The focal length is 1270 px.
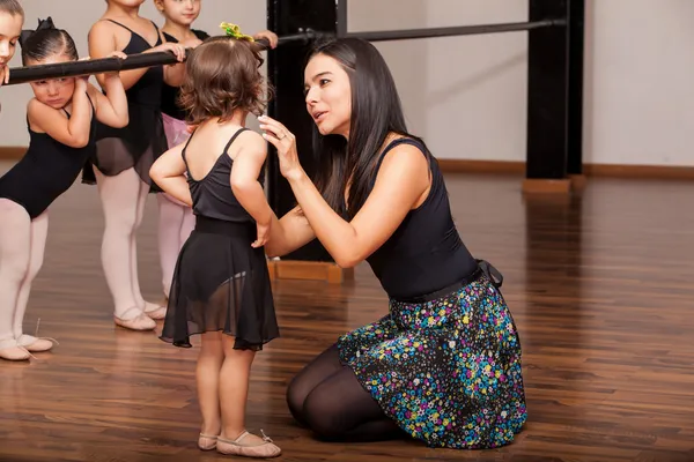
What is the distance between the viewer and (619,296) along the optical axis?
465 cm

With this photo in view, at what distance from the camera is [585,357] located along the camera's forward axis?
12.5 ft

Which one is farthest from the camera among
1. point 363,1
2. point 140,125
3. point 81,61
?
point 363,1

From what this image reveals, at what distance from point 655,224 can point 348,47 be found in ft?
12.2

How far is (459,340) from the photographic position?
9.78ft

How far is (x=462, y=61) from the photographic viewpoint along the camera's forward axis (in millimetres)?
8539

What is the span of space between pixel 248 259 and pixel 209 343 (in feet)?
0.69

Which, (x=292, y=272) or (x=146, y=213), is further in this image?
(x=146, y=213)

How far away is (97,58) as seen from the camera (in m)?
3.94

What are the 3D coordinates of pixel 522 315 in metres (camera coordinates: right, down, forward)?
(0.60, 0.29, 4.36)

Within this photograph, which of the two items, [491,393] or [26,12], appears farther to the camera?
[26,12]

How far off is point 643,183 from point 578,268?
9.67 feet

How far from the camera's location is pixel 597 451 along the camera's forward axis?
2914mm

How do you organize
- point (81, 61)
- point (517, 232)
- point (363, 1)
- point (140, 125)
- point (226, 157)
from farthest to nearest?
point (363, 1) > point (517, 232) > point (140, 125) > point (81, 61) > point (226, 157)

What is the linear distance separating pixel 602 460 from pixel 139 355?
5.14 ft

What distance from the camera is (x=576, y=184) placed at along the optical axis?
7875 mm

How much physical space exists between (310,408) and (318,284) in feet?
6.49

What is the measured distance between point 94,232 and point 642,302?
2836 mm

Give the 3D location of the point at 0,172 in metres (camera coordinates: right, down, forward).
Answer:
(-2.30, -0.39, 8.46)

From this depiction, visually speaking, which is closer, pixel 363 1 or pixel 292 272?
pixel 292 272

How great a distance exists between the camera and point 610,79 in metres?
8.27

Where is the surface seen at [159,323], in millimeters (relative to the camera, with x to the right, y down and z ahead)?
(-634, 314, 4297)

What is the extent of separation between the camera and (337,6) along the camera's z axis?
4.90 meters
